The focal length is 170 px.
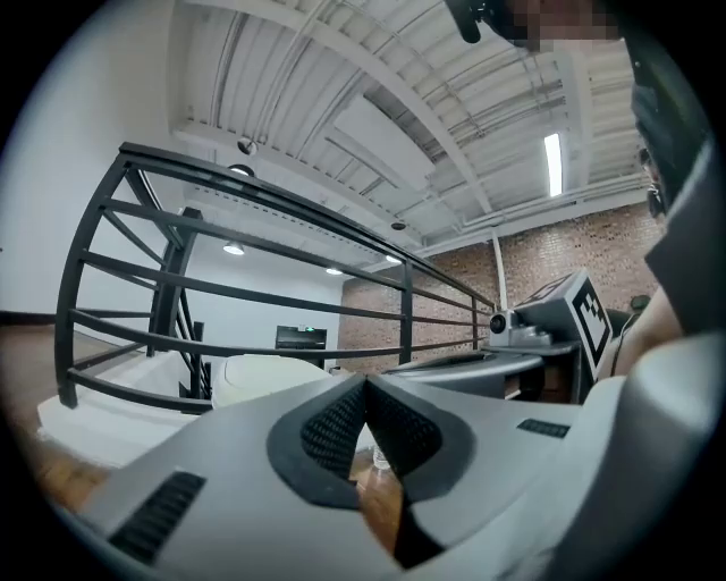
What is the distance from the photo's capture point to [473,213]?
3634 millimetres

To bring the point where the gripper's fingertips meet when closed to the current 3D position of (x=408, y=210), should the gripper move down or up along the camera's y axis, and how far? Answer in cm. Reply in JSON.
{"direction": "up", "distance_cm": 198.4}

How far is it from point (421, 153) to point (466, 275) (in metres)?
3.190

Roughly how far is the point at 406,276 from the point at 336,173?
313.9 centimetres

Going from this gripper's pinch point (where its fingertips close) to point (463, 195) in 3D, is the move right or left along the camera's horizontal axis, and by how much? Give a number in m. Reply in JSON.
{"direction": "right", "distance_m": 2.162}

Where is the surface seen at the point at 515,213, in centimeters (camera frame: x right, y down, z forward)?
(329.7, -163.7, 282.5)

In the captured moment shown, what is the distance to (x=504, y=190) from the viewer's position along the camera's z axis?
2.708 metres

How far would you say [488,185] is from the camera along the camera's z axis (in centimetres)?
273.4

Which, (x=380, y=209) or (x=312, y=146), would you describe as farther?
(x=380, y=209)

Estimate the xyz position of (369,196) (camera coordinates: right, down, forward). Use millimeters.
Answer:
(125, -2147, 3703)

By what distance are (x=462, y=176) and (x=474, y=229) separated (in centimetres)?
161.3

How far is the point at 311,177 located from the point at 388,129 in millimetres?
1747

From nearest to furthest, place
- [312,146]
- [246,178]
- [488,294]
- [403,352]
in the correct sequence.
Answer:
[246,178] < [403,352] < [312,146] < [488,294]

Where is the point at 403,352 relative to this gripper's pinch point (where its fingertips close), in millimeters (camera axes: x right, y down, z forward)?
(233, 336, 891)

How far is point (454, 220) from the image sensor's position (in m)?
3.785

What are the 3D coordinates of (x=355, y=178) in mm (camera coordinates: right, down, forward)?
(-171, -2305, 3214)

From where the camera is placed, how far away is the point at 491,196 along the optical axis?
9.803ft

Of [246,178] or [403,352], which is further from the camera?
[403,352]

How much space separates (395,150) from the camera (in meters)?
2.118

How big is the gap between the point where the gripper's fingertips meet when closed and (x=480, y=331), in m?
3.632

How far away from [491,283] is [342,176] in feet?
13.827

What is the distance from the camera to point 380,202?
3.867m

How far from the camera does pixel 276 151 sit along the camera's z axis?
245.3 centimetres

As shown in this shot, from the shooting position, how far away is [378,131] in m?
1.832

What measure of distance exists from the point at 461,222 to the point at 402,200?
1651mm

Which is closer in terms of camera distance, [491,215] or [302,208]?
[302,208]

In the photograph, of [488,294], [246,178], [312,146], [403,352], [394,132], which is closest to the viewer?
[246,178]
